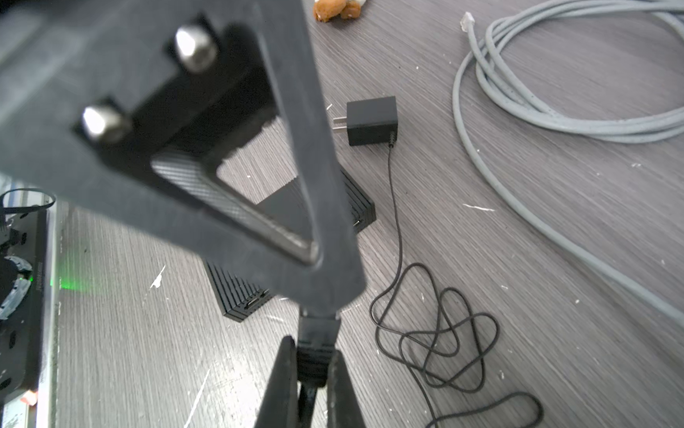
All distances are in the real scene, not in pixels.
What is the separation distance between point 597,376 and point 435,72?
11.04 inches

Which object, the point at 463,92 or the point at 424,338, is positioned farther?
the point at 463,92

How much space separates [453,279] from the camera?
0.204 meters

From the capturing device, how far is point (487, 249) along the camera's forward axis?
8.28 inches

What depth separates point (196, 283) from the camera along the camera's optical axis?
22.9 centimetres

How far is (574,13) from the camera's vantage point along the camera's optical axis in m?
0.311

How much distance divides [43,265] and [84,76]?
35.5 cm

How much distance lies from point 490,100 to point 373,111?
123mm

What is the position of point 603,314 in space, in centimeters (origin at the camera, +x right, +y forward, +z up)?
(16.9, 18.3, -6.1)

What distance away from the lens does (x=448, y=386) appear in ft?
0.574

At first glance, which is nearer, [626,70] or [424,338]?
[424,338]

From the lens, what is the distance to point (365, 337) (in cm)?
19.3

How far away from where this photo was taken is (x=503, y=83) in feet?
0.881

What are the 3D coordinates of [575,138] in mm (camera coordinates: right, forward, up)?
(203, 244, 62)

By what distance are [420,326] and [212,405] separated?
16.0 cm

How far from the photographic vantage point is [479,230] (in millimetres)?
218

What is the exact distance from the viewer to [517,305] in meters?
0.191

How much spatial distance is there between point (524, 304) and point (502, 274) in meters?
0.022

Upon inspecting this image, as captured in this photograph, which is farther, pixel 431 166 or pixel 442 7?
pixel 442 7

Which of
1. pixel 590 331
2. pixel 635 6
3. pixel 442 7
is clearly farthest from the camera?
pixel 442 7

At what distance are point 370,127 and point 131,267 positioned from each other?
0.267 meters

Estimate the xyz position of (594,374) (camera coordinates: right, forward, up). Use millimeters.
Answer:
(152, 170, -90)

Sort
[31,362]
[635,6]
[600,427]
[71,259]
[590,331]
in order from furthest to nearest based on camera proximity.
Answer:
1. [635,6]
2. [71,259]
3. [31,362]
4. [590,331]
5. [600,427]
